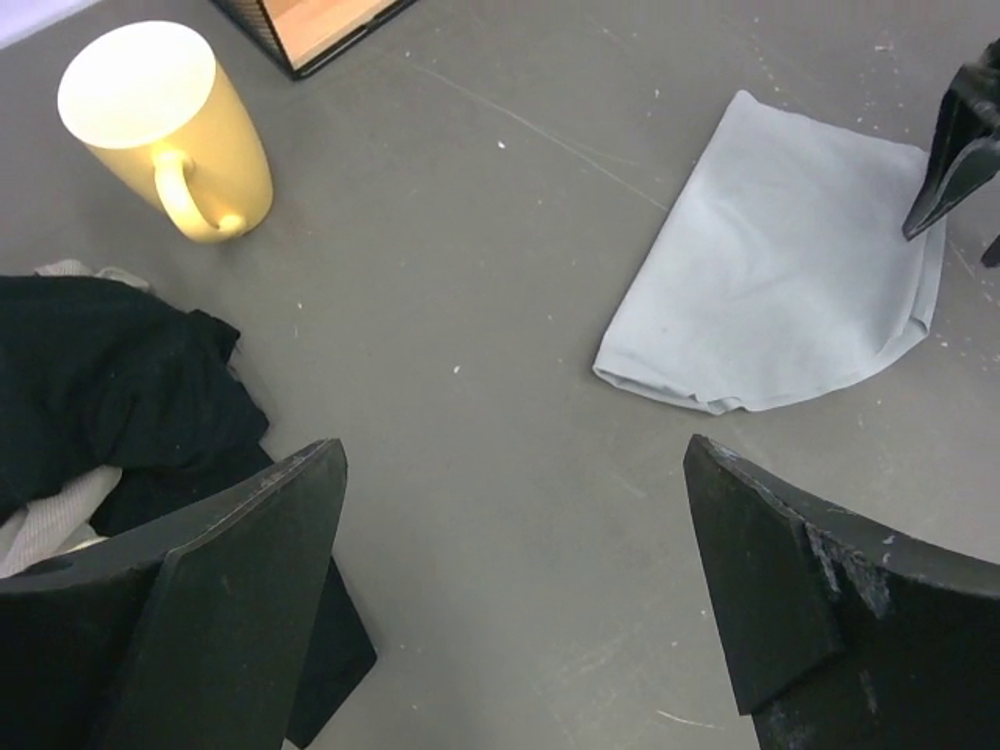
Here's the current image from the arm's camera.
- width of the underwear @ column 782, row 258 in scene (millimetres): 164
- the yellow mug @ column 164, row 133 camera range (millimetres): 293
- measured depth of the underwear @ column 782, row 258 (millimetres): 368
